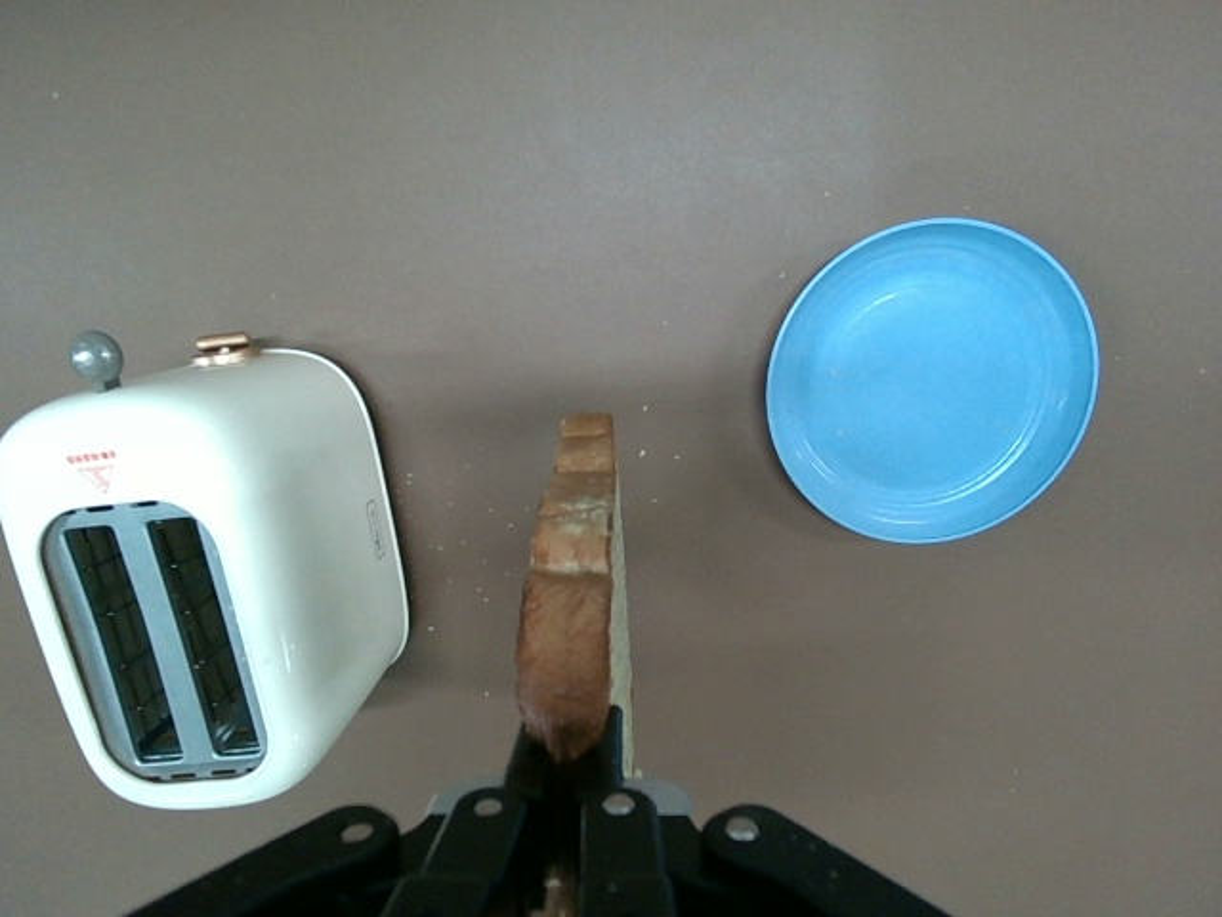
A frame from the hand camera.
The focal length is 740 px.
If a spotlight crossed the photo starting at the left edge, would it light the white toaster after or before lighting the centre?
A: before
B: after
A: before
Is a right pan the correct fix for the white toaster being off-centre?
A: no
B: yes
A: no
